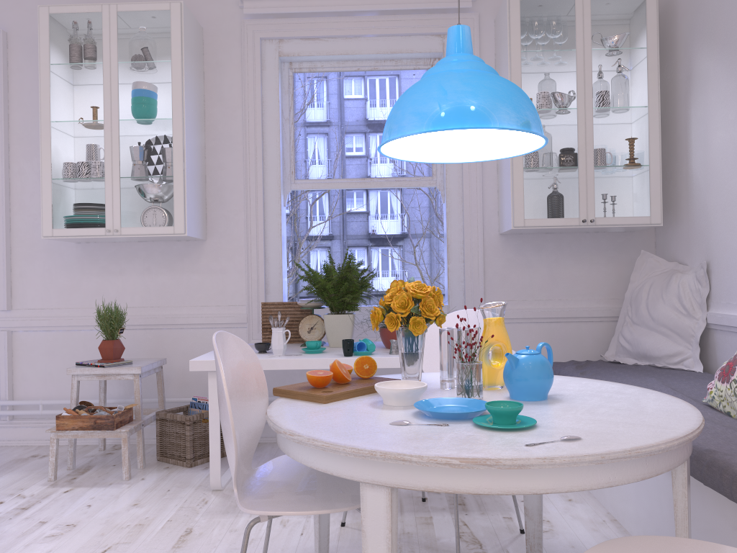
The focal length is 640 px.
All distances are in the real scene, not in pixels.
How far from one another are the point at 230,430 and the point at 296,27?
3.09 meters

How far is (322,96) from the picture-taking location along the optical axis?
4.07m

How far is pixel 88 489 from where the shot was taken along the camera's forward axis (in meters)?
3.03

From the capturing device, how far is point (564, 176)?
349 centimetres

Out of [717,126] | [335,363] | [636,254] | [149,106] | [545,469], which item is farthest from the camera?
[636,254]

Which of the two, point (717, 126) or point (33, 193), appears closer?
point (717, 126)

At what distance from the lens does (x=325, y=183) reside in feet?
13.3

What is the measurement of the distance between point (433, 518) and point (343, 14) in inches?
116

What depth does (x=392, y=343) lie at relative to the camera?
3.00 m

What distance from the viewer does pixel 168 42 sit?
3550mm

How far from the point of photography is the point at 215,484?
295 centimetres

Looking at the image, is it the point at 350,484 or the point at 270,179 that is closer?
the point at 350,484

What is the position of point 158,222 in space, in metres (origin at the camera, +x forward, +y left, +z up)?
(3.55, 1.17, 0.30)

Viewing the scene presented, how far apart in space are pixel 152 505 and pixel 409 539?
1.18 meters

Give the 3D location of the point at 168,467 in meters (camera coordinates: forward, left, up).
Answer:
(3.37, 1.06, -1.01)

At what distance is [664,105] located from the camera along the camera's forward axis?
3.71 meters

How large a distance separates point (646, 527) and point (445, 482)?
1.37 meters

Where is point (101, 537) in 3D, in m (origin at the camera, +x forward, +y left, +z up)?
(2.46, 1.03, -1.00)

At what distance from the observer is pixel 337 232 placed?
23.8 feet

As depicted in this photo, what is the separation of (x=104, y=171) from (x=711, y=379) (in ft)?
10.8

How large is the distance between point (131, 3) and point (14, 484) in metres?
2.62

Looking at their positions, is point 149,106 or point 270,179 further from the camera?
point 270,179

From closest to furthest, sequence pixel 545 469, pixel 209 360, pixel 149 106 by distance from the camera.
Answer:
1. pixel 545 469
2. pixel 209 360
3. pixel 149 106
